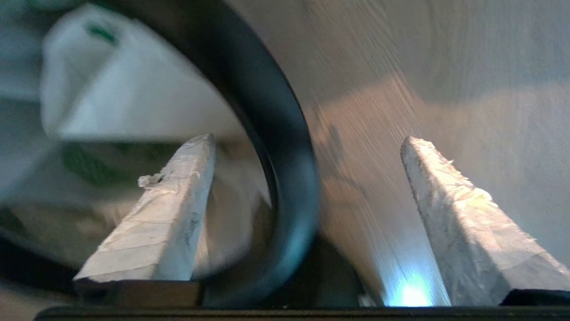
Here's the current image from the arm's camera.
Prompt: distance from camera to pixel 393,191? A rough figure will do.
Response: It's 53 cm away.

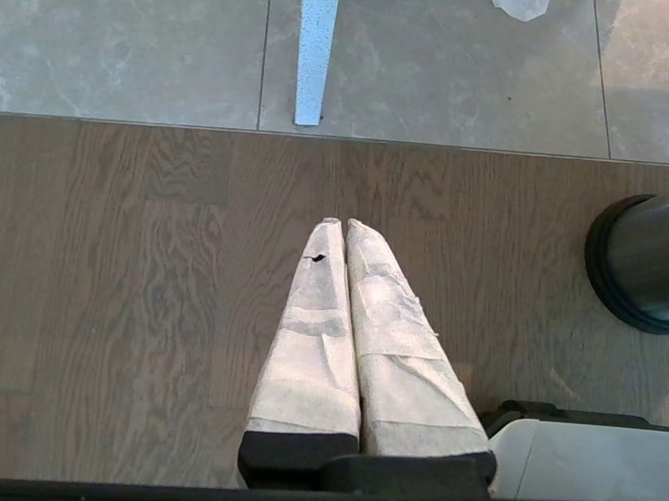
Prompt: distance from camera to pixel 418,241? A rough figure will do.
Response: It's 77 cm away.

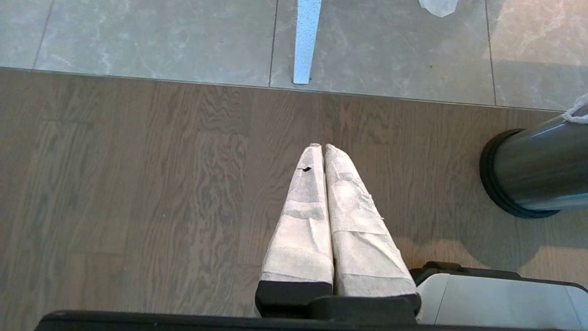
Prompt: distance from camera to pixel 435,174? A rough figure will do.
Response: It's 75 cm away.

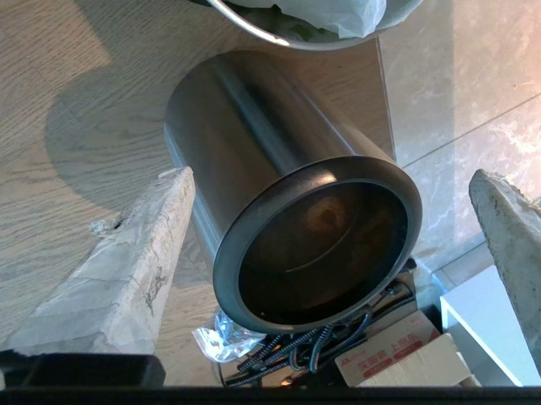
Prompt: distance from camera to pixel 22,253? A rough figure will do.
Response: It's 59 cm away.

